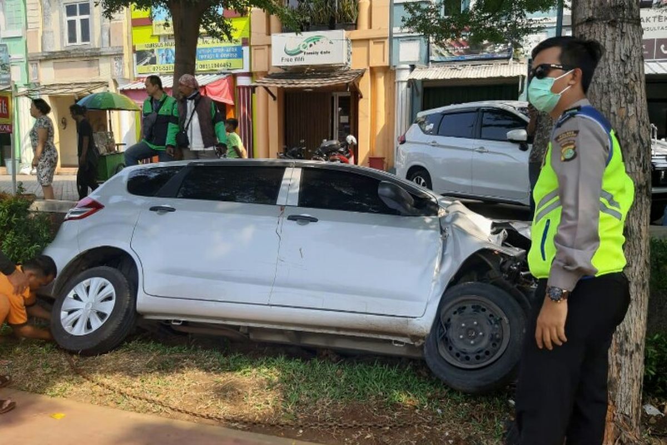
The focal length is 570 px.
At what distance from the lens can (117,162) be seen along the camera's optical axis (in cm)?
1012

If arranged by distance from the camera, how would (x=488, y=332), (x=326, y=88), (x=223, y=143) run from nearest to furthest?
(x=488, y=332) < (x=223, y=143) < (x=326, y=88)

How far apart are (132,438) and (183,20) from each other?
521cm

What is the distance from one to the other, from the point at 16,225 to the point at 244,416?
3.45 metres

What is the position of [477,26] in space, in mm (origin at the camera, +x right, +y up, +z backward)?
(1934, 2620, -7633)

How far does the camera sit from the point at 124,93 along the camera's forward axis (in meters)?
17.7

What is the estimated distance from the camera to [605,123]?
2039mm

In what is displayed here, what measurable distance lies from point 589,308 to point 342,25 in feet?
48.2

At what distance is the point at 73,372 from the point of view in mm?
4035

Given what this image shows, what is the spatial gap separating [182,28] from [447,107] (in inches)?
175

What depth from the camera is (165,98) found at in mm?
6473

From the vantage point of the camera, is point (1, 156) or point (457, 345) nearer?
point (457, 345)

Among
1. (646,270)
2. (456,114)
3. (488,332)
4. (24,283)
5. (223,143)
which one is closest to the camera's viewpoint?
(646,270)

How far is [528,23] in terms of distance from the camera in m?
8.23

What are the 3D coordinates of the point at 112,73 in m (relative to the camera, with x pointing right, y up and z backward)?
(-7.06, 4.76, -18.16)

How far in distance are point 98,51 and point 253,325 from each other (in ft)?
55.0

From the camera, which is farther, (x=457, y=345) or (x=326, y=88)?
(x=326, y=88)

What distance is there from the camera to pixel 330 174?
4.27 metres

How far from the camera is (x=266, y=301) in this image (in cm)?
396

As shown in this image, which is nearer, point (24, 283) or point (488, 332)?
point (488, 332)

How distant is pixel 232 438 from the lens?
320cm

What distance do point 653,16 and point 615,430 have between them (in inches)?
500

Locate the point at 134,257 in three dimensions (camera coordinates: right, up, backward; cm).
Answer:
(-151, -26, -431)
